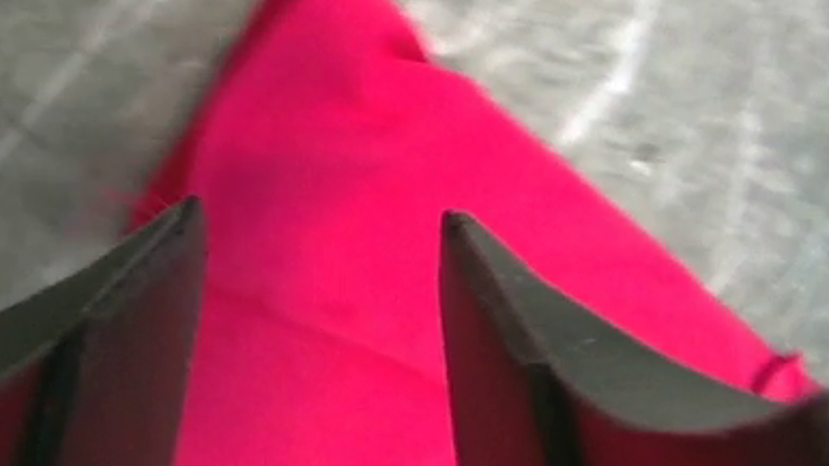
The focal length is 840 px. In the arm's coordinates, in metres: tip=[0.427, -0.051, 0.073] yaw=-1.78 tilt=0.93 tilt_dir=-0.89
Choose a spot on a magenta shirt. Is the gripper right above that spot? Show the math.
Magenta shirt: at (336, 123)
Where the gripper would land: (154, 158)
Gap right in the image ≈ 0.044 m
Gap up in the image ≈ 0.005 m
Image right, in the arm's axes = (cos(yaw), sin(yaw)) = (cos(-1.78), sin(-1.78)) = (-0.208, -0.978)
Image up, in the arm's axes = (-sin(yaw), cos(yaw)) = (0.978, -0.208)
Move = gap right × image right + gap up × image up = 0.044 × (-0.208, -0.978) + 0.005 × (0.978, -0.208) = (-0.004, -0.044) m
Target = tip + move = (0.427, -0.051) + (-0.004, -0.044) = (0.423, -0.095) m
Length of the move = √((-0.004)² + (-0.044)²) = 0.044 m
Lined up (within 0.02 m)? 0.044 ≥ 0.02, so no
